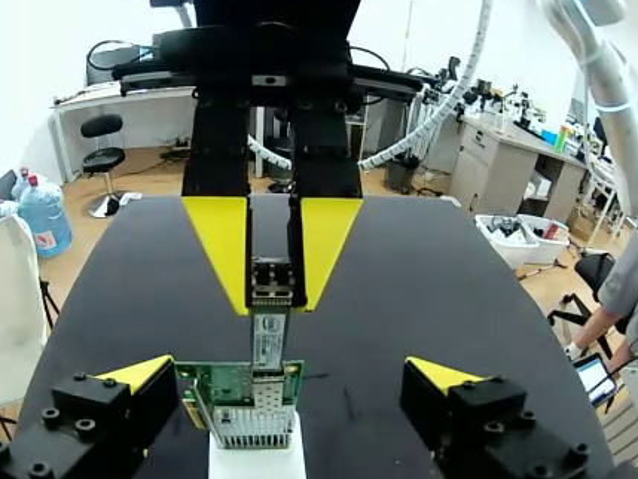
Roughly how far is the optical module at (269,290) from the spot at (385,235) in the actual scene in centimetres?
41.4cm
depth from camera for the optical module at (269,290)
Use centimetres.
11.7cm
Where along the depth axis is the spot at (237,95), counting from the camera in centimetres?
13.1cm
Is it the case that the spot at (385,235) is closer to the camera than the spot at (369,5)? Answer yes or no.
yes
Tell which is farther away: the spot at (174,168) or the spot at (509,179).
the spot at (174,168)
